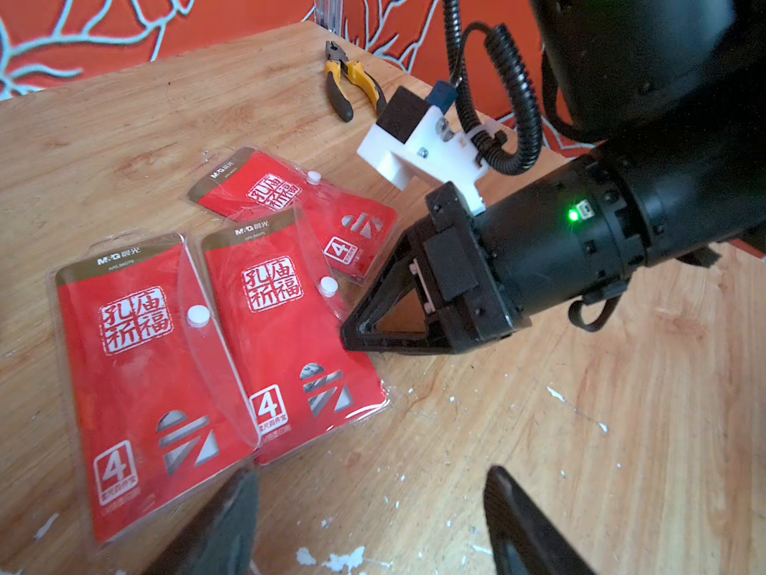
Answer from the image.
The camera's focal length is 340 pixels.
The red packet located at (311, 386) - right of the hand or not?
nope
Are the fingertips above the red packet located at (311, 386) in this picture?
nope
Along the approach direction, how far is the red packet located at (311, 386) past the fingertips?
roughly 9.0 centimeters
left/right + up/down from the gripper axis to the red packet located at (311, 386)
left 3.3 centimeters; down 4.6 centimeters
